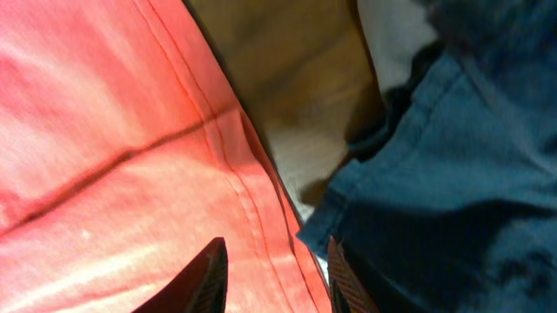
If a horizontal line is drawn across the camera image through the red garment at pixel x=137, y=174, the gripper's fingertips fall below it.
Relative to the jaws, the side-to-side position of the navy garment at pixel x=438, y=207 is 7.8 cm to the right.
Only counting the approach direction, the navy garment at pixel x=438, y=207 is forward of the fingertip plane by 4.1 cm.
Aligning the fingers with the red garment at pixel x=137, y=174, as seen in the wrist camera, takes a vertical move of 0.2 cm up.
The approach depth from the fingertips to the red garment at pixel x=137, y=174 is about 5.6 cm.
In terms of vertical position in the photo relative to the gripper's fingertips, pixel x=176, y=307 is further down.
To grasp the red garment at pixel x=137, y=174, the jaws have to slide left.
